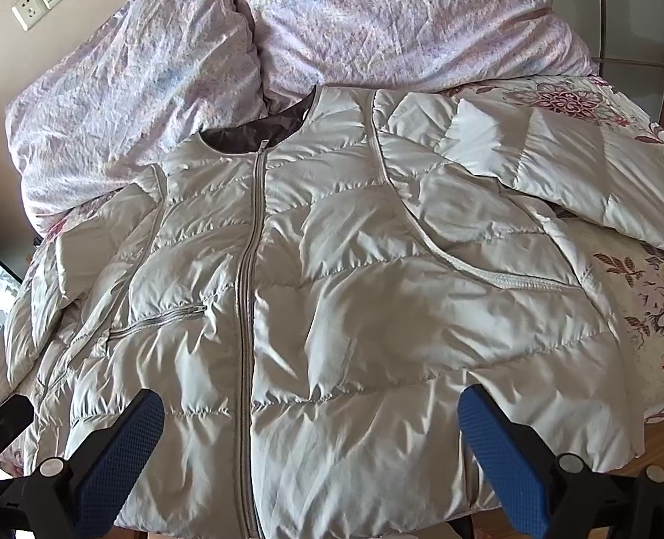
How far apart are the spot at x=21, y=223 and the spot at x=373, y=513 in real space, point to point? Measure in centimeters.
It comes to 119.7 cm.

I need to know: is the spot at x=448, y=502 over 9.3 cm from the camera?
yes

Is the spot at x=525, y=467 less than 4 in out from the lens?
yes

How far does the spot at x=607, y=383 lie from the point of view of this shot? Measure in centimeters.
16.0 cm.

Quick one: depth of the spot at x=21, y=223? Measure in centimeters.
78.2 cm from the camera.

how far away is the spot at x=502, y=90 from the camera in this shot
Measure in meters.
About 0.463 m from the camera.

